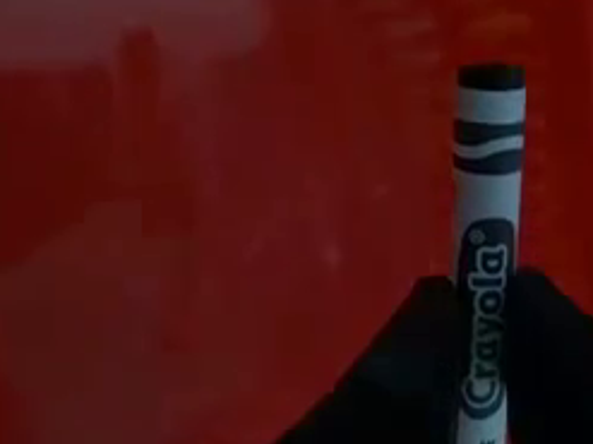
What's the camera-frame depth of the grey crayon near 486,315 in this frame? 3.9 in
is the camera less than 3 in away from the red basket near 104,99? no
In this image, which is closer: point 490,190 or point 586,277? point 490,190
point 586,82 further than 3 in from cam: yes
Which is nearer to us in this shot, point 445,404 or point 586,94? point 445,404
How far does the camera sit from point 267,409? 6.8 in
